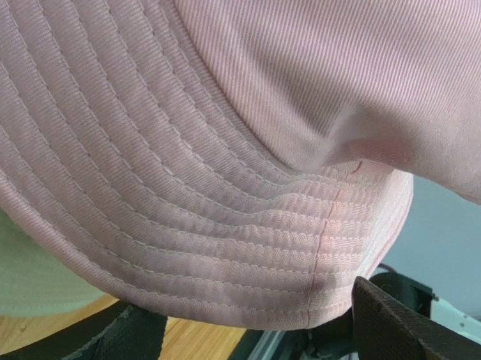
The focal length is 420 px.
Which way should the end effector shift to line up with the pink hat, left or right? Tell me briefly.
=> To line up with the pink hat, the gripper must shift left.
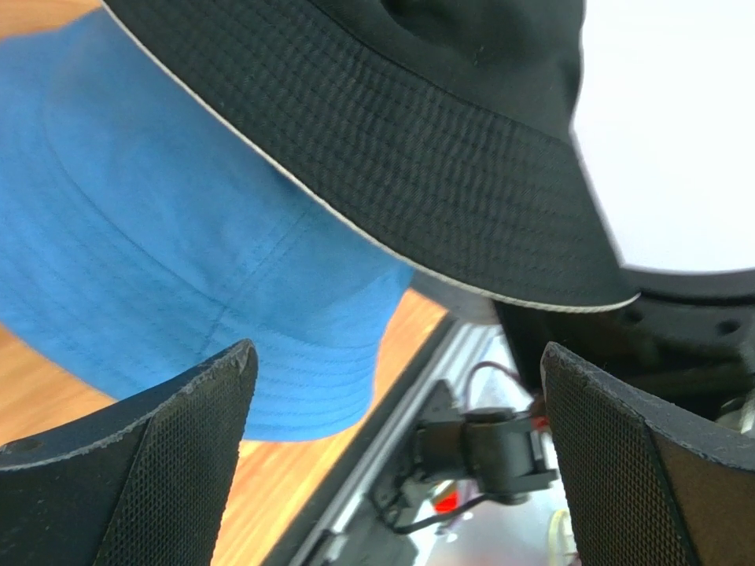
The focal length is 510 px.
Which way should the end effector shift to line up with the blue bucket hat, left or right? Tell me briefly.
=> To line up with the blue bucket hat, the gripper must shift left.
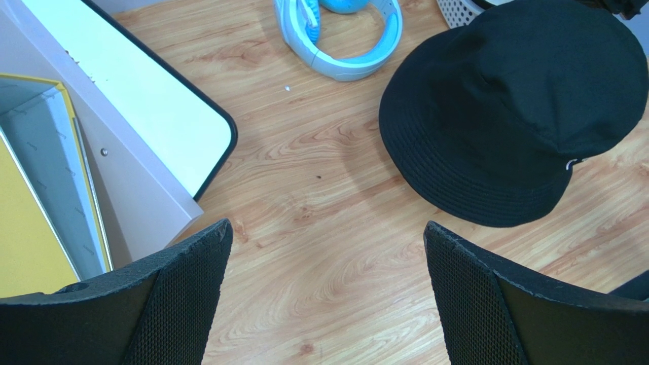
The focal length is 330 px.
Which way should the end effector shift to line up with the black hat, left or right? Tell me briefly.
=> To line up with the black hat, the gripper must shift right.
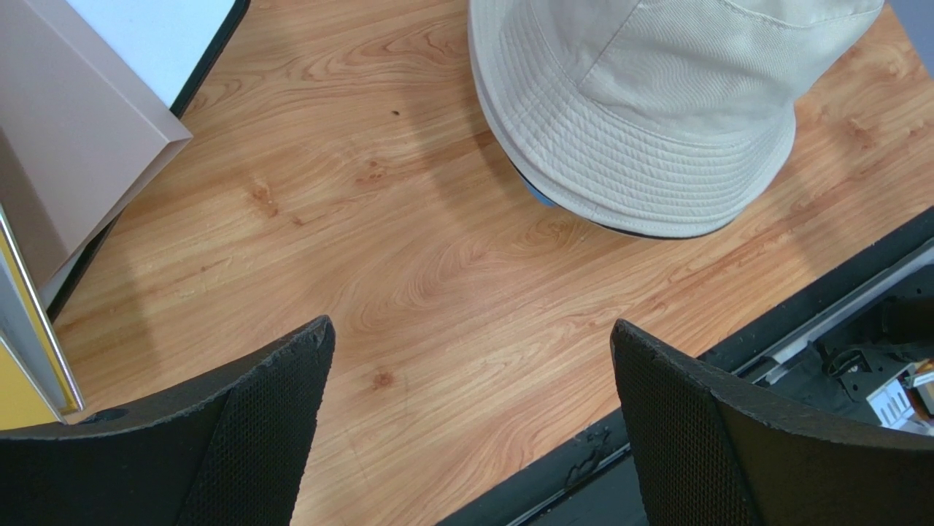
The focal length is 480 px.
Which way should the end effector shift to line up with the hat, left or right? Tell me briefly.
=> To line up with the hat, the gripper must shift right.
